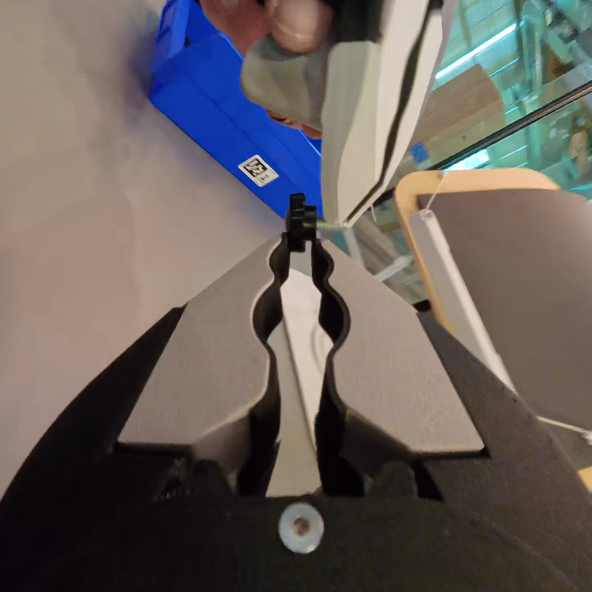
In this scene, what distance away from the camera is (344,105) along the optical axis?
0.107 metres

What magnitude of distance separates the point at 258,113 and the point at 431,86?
24.6cm

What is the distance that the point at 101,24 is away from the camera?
33.3cm

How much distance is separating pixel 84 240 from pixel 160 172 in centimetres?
11.9

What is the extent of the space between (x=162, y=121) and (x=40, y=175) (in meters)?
0.165

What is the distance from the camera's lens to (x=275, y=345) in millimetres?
374

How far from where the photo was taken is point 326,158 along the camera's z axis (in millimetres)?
117

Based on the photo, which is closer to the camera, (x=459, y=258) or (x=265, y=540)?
(x=265, y=540)

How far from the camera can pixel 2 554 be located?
0.172 feet

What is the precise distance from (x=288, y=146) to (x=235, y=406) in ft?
1.231

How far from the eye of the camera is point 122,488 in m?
0.059

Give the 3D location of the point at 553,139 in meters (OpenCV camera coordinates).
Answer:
(3.358, -2.066, 4.637)

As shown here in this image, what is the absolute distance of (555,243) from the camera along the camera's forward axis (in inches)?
16.21

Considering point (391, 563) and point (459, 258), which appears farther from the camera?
point (459, 258)

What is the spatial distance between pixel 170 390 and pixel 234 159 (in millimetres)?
386

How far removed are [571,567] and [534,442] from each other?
0.019 meters

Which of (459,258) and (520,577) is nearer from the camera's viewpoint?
(520,577)

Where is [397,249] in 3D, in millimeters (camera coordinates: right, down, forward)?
(1342, -657, 4833)

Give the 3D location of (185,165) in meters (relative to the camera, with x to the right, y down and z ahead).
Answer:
(-0.111, -0.133, 0.362)

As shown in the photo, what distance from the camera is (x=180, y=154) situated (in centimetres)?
36.3

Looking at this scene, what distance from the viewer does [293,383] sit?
0.374m
